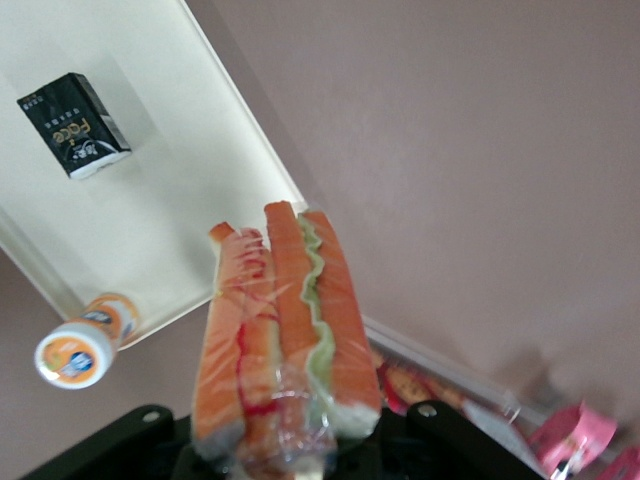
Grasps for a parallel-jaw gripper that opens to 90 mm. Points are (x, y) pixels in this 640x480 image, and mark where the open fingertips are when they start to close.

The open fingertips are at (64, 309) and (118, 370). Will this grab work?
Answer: Yes

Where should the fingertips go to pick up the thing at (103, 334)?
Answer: [[51, 317], [122, 368]]

